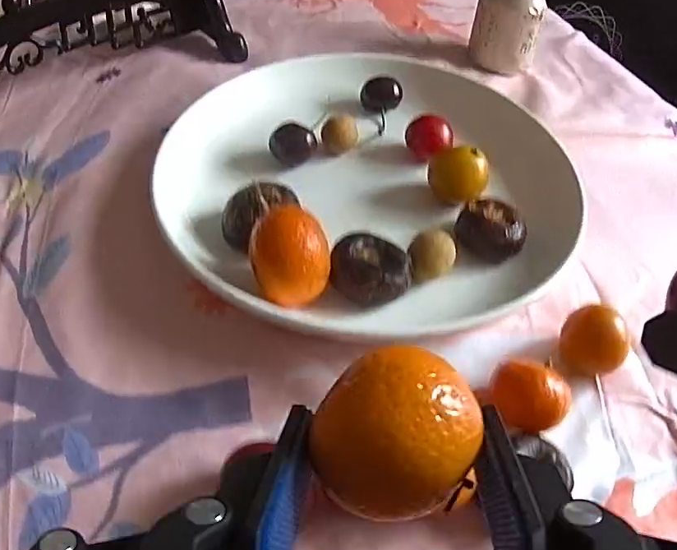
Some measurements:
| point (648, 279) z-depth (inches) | 10.9 |
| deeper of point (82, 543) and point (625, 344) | point (625, 344) |
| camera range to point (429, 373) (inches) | 4.1 |
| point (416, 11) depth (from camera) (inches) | 21.1 |
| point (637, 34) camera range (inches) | 43.5 |
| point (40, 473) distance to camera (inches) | 7.5 |
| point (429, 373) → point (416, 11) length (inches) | 21.7 |
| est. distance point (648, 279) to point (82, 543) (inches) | 12.6 |
